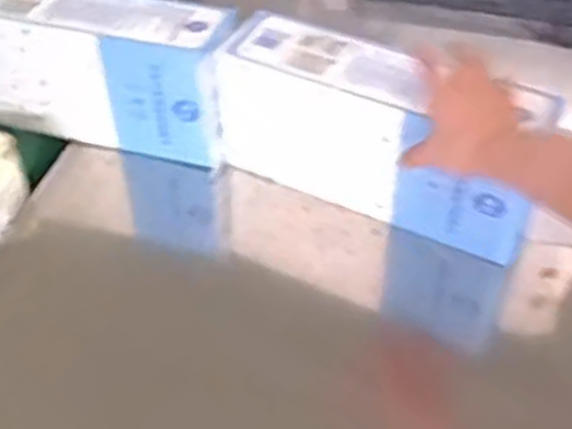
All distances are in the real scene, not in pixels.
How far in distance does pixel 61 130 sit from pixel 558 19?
675 millimetres

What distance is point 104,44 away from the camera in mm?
870

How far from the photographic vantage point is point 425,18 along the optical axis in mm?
1199

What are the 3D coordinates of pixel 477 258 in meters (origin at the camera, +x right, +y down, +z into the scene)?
(0.193, 0.044, 0.886)

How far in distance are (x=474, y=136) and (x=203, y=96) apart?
319 millimetres

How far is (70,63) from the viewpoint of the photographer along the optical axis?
89.0cm

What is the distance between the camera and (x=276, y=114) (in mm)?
876

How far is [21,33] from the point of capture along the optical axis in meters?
0.868

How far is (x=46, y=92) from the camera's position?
920 mm

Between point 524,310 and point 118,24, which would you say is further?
point 524,310

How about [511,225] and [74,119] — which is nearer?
[511,225]

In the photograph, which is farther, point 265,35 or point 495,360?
point 495,360

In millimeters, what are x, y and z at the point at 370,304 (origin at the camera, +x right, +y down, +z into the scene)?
(98, 103, 1011)

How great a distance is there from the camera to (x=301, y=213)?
971mm

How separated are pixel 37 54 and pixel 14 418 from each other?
37.2 cm

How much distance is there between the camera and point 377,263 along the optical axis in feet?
3.209

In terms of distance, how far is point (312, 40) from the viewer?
2.860 ft

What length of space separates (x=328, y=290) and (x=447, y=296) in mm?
148

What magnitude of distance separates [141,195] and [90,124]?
0.368 feet

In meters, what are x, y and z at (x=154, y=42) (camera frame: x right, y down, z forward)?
(-0.132, -0.173, 0.858)

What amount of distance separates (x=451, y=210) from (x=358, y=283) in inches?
7.23
